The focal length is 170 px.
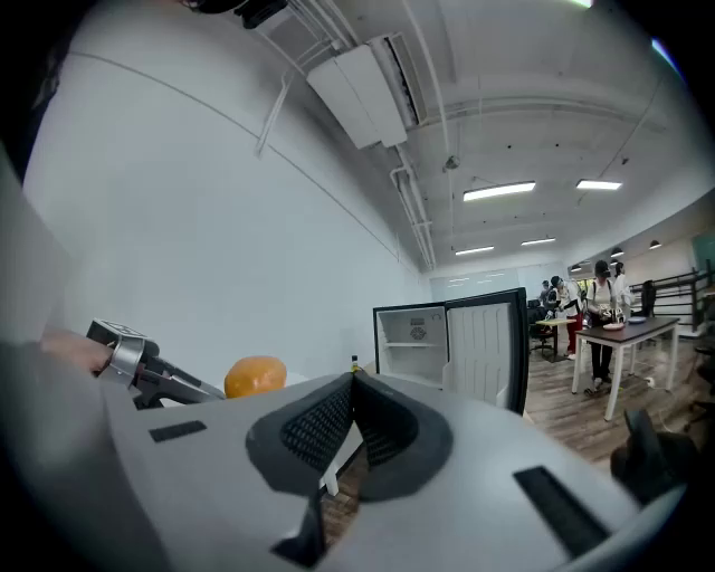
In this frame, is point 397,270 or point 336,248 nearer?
point 336,248

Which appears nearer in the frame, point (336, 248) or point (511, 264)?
point (336, 248)

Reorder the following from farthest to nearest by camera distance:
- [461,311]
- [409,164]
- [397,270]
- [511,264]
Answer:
[511,264]
[397,270]
[409,164]
[461,311]

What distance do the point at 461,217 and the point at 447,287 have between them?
7.485 feet

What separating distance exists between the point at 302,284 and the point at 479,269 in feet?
17.25

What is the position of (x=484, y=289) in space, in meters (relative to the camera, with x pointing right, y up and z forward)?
(3.710, -0.113, 4.285)

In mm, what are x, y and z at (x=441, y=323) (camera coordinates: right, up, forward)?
(476, -213, 890)

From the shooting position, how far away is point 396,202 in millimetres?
2790

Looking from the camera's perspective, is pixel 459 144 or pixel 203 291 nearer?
pixel 203 291

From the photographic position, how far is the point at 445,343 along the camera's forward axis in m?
0.76

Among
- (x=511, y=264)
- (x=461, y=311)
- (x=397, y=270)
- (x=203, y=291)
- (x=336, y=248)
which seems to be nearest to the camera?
(x=203, y=291)

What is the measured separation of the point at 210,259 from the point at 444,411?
2.239 feet

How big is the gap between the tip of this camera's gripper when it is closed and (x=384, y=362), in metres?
0.89

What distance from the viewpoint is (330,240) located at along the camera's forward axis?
3.652 ft

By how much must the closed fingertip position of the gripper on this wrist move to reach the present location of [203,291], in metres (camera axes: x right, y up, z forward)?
(-0.489, 0.037, 0.325)

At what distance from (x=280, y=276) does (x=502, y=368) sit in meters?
0.90

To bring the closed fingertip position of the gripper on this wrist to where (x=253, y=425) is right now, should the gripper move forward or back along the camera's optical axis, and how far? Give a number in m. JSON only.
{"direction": "back", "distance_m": 0.057}

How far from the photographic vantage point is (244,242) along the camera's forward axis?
0.58m

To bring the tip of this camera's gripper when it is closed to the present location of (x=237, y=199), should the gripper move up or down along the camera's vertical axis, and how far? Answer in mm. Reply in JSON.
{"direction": "up", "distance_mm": 401}

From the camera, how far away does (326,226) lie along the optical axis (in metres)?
1.09

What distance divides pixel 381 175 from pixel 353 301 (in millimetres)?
2155

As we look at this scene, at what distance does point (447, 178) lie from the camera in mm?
2398

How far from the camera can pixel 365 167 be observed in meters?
1.89

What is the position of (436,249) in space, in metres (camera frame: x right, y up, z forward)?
(2.312, 1.077, 4.668)

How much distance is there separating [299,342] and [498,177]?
11.535 feet

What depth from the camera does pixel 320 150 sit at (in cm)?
108.3

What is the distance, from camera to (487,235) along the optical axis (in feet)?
12.18
